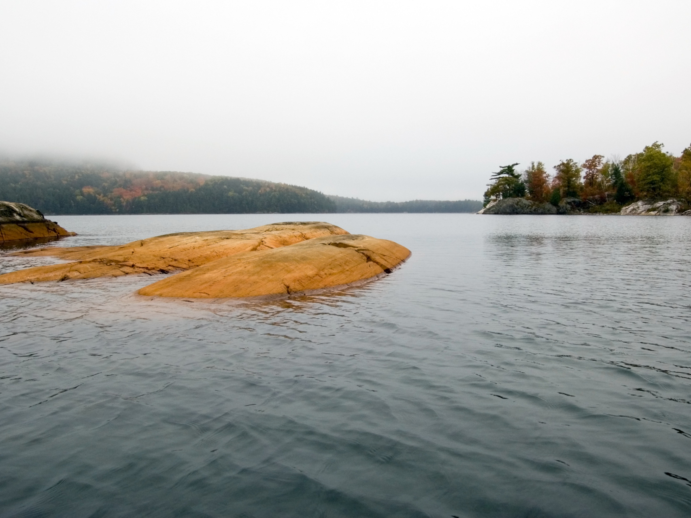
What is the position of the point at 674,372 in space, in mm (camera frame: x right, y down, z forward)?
(5367, 1848, 6456)

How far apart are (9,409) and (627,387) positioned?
9.02 m

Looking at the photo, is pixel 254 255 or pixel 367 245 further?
pixel 367 245

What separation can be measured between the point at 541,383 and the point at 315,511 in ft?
13.6

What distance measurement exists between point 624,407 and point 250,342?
21.6 feet

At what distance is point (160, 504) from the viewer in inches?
152

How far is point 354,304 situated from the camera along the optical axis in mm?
11926

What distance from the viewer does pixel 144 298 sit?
12851 mm

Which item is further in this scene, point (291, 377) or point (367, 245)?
point (367, 245)

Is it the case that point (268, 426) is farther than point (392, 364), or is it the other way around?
point (392, 364)

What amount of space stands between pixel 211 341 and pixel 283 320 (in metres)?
2.08

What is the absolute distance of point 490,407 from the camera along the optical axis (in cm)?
554

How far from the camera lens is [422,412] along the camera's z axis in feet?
17.9

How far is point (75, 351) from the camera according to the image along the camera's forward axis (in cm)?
823

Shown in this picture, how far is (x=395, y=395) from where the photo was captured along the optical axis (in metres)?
5.97

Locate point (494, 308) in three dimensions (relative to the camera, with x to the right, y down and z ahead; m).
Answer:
(4.15, 1.40, 11.12)

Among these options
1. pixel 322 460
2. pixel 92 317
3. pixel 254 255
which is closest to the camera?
pixel 322 460

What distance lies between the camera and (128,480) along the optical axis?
420cm

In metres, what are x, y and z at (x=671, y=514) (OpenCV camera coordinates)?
(2.87, 2.25, 3.48)

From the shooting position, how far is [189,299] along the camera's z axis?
41.3ft

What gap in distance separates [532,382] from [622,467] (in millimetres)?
2101

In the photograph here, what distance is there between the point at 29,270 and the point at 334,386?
16.8 meters

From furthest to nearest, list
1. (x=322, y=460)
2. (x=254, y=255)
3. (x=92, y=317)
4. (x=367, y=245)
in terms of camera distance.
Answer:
(x=367, y=245) > (x=254, y=255) > (x=92, y=317) > (x=322, y=460)
